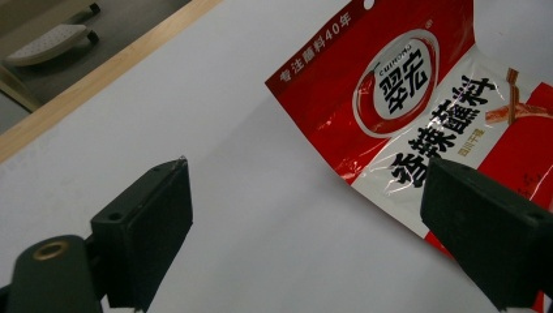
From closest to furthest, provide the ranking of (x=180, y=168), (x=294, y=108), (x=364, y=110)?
(x=180, y=168) < (x=294, y=108) < (x=364, y=110)

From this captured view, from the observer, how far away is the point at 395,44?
19.6 cm

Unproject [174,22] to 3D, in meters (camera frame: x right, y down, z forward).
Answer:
(-0.160, -0.208, 0.438)

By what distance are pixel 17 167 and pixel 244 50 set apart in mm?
280

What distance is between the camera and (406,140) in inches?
8.81

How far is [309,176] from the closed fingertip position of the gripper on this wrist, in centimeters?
12.4

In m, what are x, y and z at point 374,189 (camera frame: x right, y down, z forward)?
(0.075, 0.025, 0.216)

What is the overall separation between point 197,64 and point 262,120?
0.426ft

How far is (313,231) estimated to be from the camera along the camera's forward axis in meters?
0.211

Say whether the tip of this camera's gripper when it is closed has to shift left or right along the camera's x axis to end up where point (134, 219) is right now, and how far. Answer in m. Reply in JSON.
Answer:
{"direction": "left", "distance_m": 0.042}

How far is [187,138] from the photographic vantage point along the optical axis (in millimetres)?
282

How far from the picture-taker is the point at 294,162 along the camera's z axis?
246mm

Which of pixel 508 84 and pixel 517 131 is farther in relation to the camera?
pixel 508 84

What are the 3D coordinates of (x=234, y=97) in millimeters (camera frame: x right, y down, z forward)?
(-46, -63, 301)

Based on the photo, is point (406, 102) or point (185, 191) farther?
point (406, 102)

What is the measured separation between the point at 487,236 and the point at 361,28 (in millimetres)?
148

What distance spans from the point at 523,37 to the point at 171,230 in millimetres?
359

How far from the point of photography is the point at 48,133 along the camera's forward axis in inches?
12.69

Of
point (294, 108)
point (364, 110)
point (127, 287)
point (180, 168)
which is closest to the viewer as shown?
point (127, 287)

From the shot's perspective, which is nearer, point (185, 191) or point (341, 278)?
point (185, 191)

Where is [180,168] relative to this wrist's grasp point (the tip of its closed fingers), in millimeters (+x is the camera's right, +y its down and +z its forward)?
(-39, -4, -27)

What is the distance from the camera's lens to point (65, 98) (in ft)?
1.261

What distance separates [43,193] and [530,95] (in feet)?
1.458

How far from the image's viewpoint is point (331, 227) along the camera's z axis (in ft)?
0.690

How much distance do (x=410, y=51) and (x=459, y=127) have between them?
0.073 m

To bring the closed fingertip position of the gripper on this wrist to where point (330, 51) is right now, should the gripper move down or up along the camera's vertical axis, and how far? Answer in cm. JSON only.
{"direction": "up", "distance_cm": 7.3}

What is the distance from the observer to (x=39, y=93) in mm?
1413
